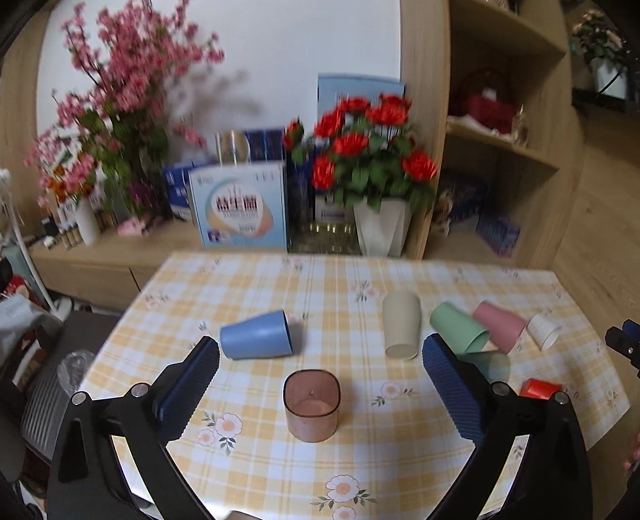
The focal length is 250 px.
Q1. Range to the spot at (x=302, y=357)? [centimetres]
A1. 39 centimetres

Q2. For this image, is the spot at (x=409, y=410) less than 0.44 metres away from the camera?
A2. Yes

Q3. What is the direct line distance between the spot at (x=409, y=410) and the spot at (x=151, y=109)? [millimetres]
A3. 1104 millimetres

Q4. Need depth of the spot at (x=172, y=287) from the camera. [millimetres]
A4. 522 millimetres

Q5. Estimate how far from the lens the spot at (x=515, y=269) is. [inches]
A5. 24 inches

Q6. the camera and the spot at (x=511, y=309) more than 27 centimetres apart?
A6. Yes

